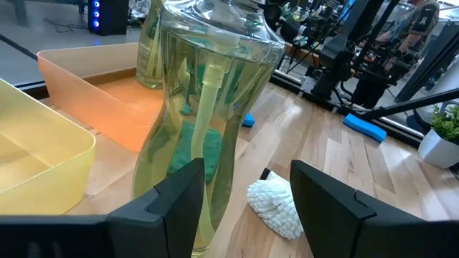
<question>Distance from the end of the fingers to the orange tray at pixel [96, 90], please.</question>
<answer>0.248 m.</answer>
